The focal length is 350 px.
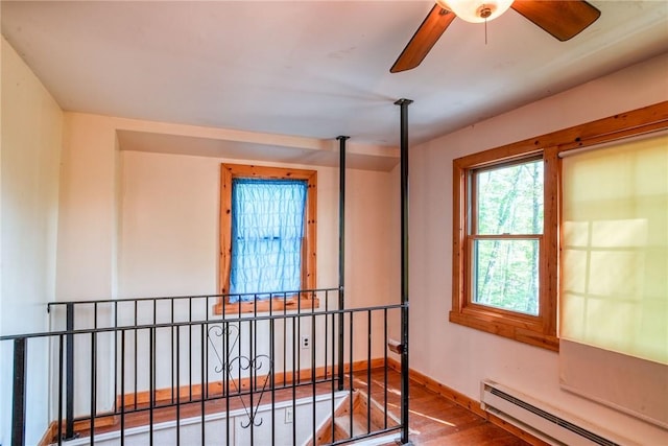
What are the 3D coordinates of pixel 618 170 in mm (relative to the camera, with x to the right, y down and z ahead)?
(1663, -305, 2070)

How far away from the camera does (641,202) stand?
1.97m

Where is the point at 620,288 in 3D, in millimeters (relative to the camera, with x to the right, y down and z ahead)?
(1661, 381, 2053)

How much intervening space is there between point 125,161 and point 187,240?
898 millimetres

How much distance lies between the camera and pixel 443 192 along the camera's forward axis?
3.40 metres

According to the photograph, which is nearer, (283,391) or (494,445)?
(494,445)

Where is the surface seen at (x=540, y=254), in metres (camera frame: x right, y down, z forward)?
(1.47, 0.22, 2.52)

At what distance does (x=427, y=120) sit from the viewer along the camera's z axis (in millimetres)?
2951

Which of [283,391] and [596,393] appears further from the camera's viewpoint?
[283,391]

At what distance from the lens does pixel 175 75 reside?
2111 millimetres

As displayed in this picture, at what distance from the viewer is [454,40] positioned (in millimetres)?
1736

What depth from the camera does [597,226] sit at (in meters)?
2.16

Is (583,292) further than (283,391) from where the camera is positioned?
No

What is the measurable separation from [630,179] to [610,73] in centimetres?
64

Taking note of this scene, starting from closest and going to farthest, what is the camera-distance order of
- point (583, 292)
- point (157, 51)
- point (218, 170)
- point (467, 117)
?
point (157, 51), point (583, 292), point (467, 117), point (218, 170)

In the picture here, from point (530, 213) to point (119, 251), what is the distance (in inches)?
134

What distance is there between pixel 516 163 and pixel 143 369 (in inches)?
144

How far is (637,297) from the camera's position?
197 centimetres

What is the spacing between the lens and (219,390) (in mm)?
3443

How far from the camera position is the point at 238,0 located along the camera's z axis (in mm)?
1438

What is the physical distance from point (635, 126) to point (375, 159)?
89.6 inches

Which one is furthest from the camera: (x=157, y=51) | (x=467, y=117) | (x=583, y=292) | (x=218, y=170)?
(x=218, y=170)

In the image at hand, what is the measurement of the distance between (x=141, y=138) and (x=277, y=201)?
1.36 meters
